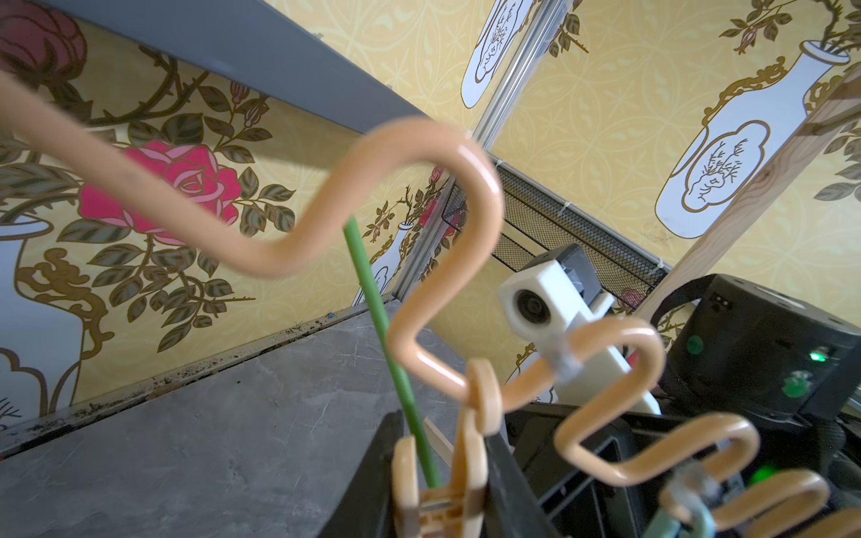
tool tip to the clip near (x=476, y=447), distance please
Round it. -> About 3 centimetres.
